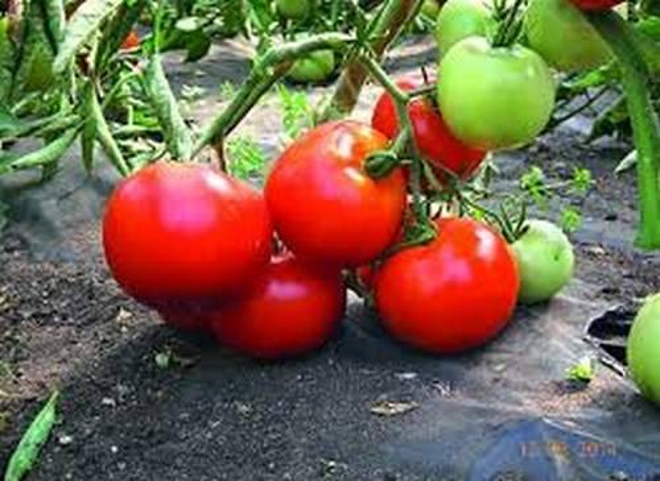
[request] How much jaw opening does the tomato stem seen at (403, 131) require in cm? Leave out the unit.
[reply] 0.7
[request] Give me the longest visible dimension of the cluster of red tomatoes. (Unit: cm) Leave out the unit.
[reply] 22.0
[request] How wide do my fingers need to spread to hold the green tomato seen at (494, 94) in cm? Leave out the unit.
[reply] 6.1
